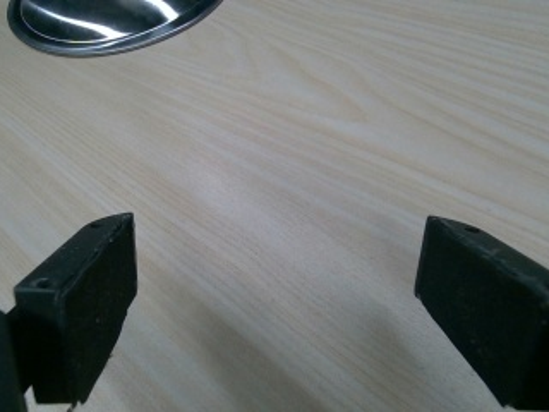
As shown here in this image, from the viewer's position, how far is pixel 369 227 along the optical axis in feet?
0.457

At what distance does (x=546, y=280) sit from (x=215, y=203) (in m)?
0.106

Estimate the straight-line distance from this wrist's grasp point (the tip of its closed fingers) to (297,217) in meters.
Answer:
0.031

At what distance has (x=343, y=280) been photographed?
0.422 feet

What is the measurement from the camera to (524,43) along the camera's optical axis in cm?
18.9

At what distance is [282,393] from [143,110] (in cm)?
13.6

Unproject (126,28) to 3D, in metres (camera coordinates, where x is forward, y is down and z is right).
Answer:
(0.205, -0.101, -0.085)

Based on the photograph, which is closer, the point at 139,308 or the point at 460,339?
the point at 460,339

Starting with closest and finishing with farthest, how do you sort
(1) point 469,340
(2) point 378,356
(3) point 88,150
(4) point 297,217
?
(1) point 469,340
(2) point 378,356
(4) point 297,217
(3) point 88,150

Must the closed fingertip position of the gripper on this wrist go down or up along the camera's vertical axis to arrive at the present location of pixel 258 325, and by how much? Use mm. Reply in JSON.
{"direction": "down", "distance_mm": 32}

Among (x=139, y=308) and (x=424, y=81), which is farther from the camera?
(x=424, y=81)

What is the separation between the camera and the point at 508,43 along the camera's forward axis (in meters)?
0.190

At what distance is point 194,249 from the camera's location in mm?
136

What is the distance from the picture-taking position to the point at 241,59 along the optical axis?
0.629 feet

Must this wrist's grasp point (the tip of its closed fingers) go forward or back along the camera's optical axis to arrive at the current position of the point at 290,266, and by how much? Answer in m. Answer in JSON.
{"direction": "forward", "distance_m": 0.019}

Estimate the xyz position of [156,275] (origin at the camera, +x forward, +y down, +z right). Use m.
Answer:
(0.130, 0.025, -0.042)

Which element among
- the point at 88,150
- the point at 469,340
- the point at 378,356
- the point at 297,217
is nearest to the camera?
the point at 469,340

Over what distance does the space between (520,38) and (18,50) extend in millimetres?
269

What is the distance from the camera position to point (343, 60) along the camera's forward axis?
188mm

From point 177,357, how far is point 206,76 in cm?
13.4

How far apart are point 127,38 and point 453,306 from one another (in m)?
0.204

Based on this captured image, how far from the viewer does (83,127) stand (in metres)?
0.170

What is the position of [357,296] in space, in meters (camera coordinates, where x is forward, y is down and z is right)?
(0.126, 0.030, 0.027)

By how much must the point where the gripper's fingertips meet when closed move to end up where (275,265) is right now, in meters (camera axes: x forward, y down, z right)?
(0.019, 0.014, 0.002)

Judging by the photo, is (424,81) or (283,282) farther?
(424,81)

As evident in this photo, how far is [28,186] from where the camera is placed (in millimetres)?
153

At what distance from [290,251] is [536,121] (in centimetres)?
11.7
